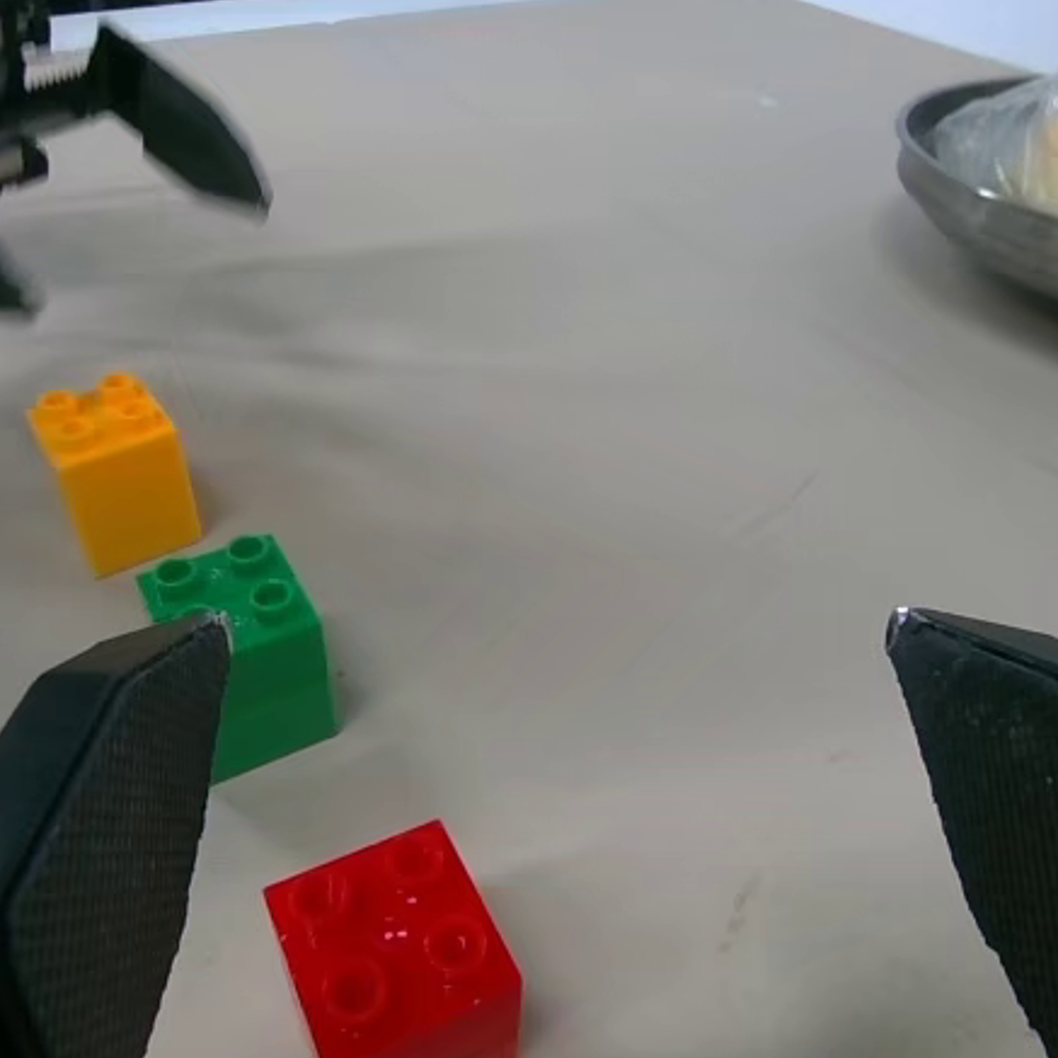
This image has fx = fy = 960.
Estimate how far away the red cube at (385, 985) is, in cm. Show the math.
Real span ≈ 3.0 cm
Edges: (302, 1014), (507, 945)
Span in pixels = √((507 − 302)² + (1014 − 945)²) = 216 px
Distance from the camera = focal length × real span ÷ span in pixels = 960 × 3.0 ÷ 216 = 13.3 cm
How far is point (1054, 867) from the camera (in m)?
0.074
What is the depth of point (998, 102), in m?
0.394
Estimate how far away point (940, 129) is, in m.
0.411
